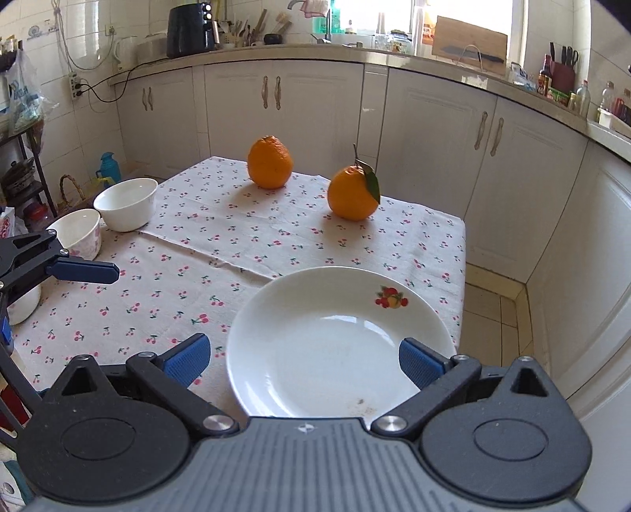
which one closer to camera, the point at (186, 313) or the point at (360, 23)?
The point at (186, 313)
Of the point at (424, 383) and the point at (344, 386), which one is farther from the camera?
The point at (344, 386)
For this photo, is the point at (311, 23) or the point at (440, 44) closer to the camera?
The point at (440, 44)
